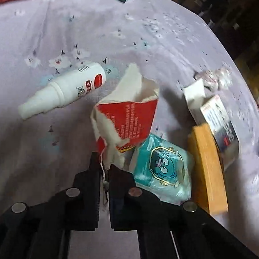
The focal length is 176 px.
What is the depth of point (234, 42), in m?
2.284
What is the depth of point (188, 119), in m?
0.243
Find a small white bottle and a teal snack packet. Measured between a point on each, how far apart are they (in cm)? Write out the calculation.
Small white bottle: at (65, 91), depth ~ 16.8 cm
Teal snack packet: at (165, 170), depth ~ 15.8 cm
Difference across the image ~ 12.4 cm
Depth difference = 16.8 - 15.8 = 1.0 cm
Distance = sqrt(difference across the image**2 + depth difference**2) = sqrt(12.4**2 + 1.0**2) = 12.4 cm
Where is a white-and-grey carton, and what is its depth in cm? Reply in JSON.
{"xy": [216, 121], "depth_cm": 18.4}
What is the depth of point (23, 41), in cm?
21.0
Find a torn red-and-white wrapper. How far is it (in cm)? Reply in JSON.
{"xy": [128, 116], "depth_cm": 10.6}
